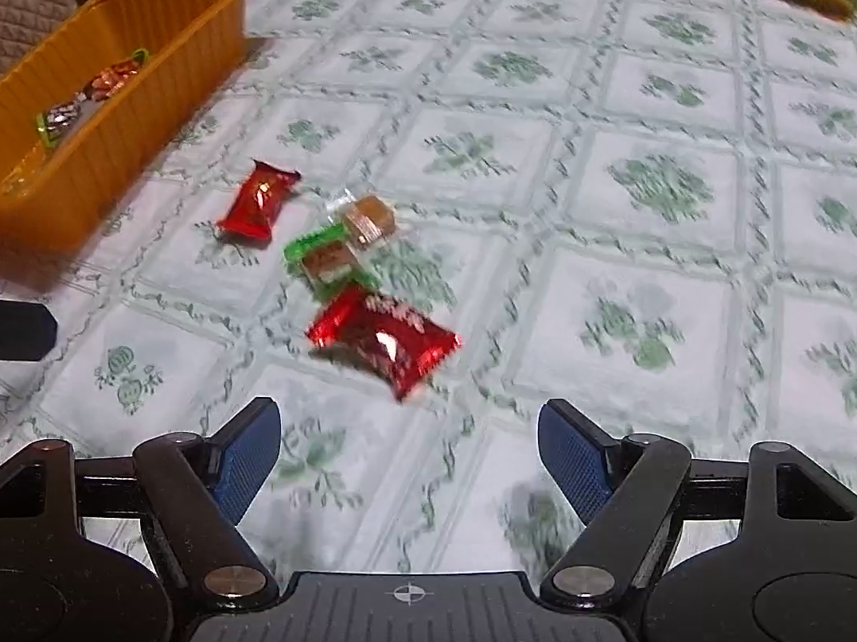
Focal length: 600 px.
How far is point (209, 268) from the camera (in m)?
0.29
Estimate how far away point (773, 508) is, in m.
0.06
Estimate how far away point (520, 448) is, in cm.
19.8
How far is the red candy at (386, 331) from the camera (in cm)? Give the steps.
Physical size: about 2.7 cm
Opposite edges: (367, 362), (405, 304)
Size in pixels = sqrt((405 - 367)^2 + (362 - 304)^2) = 69 px
Depth = focal length * physical size / size in pixels = 600 * 2.7 / 69 = 23.5 cm
